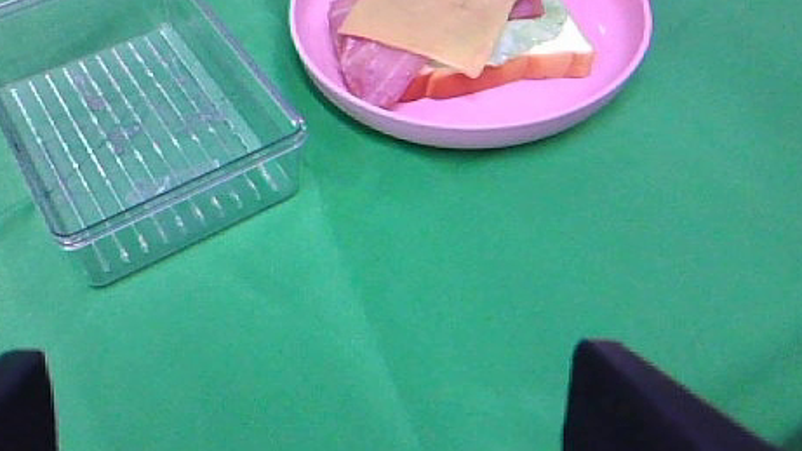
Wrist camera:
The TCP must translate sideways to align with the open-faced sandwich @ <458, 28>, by 0.094 meters to the right.
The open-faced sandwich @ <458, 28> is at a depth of 0.498 meters.
